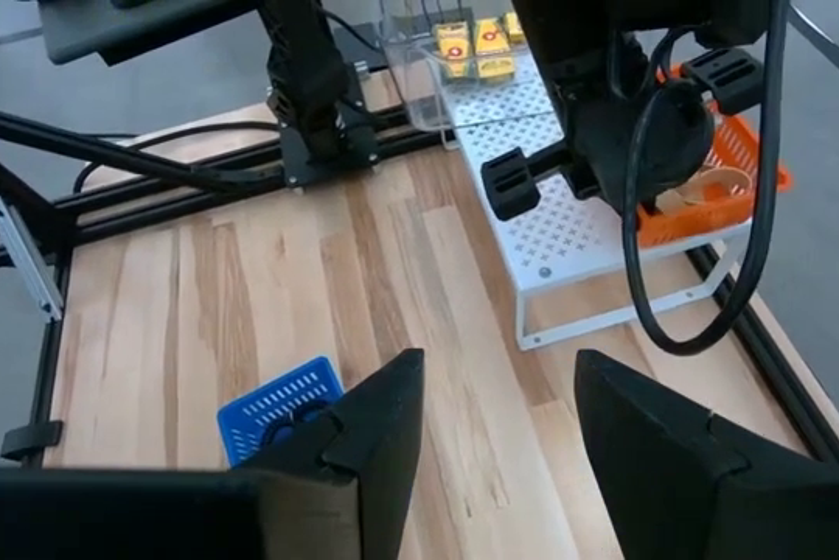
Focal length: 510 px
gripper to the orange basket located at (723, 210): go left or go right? right
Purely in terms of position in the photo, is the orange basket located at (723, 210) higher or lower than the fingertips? higher
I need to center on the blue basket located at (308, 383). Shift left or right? left
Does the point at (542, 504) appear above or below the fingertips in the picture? below
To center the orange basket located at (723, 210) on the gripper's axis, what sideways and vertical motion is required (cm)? right by 19.3 and down by 2.6
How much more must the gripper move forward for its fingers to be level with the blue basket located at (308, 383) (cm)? 33.3
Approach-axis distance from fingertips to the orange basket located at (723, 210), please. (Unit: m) 0.281
